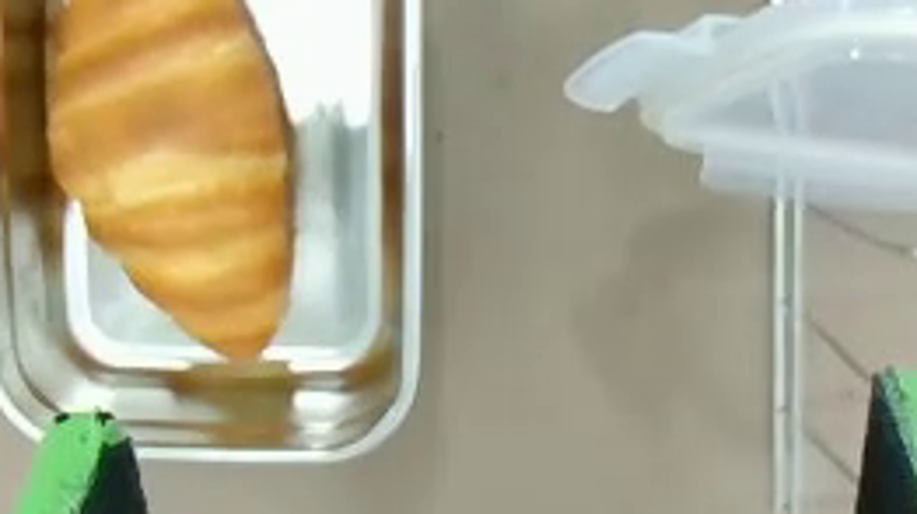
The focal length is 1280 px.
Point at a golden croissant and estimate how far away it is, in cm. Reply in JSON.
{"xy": [166, 113], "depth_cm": 34.9}
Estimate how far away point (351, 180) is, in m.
0.402
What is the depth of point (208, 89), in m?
0.354
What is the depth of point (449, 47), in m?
0.398
